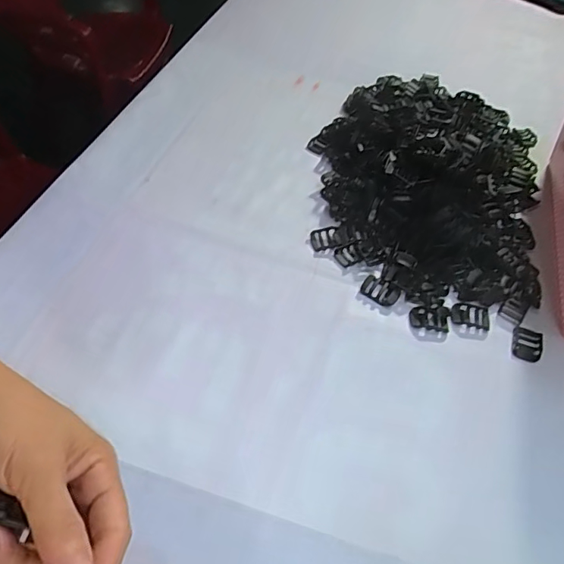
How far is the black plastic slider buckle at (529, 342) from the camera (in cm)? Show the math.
Opposite edges: (526, 328), (526, 362)
True size ≈ 3.4 cm
Size in the image = 362 - 328 = 34 px
Focal length ≈ 490 px
Distance from the camera = focal length * true size / size in the image = 490 * 3.4 / 34 = 49.0 cm
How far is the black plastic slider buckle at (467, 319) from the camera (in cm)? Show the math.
Opposite edges: (449, 311), (489, 320)
True size ≈ 4.2 cm
Size in the image = sqrt((489 - 449)^2 + (320 - 311)^2) = 41 px
Distance from the camera = focal length * true size / size in the image = 490 * 4.2 / 41 = 50.2 cm
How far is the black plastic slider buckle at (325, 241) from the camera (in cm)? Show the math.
Opposite edges: (309, 240), (336, 240)
True size ≈ 3.0 cm
Size in the image = 336 - 309 = 27 px
Distance from the camera = focal length * true size / size in the image = 490 * 3.0 / 27 = 54.4 cm
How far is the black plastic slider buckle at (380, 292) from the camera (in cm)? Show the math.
Opposite edges: (363, 281), (397, 301)
True size ≈ 4.1 cm
Size in the image = sqrt((397 - 363)^2 + (301 - 281)^2) = 39 px
Distance from the camera = focal length * true size / size in the image = 490 * 4.1 / 39 = 51.5 cm
